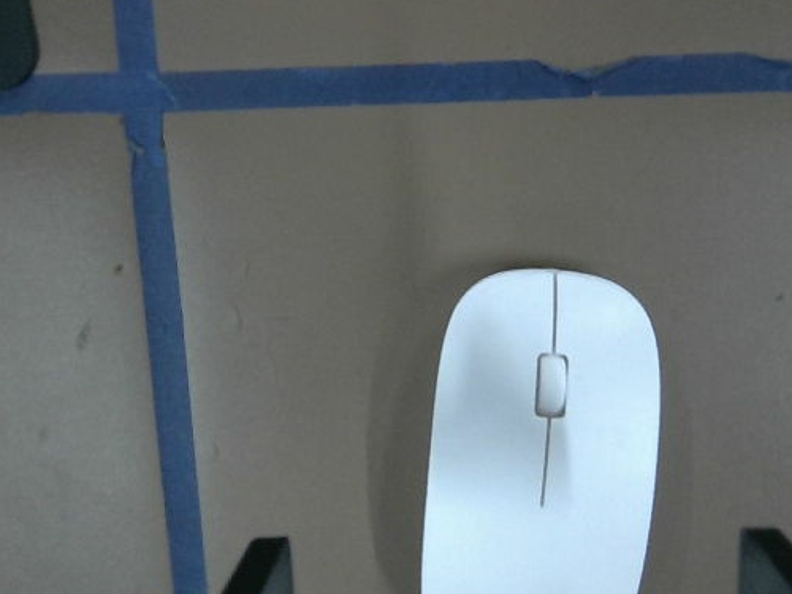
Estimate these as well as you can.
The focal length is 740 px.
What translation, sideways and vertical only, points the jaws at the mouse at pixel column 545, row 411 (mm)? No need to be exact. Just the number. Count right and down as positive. [11, -23]
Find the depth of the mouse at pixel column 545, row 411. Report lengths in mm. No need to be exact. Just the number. 185
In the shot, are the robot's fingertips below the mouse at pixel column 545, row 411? yes
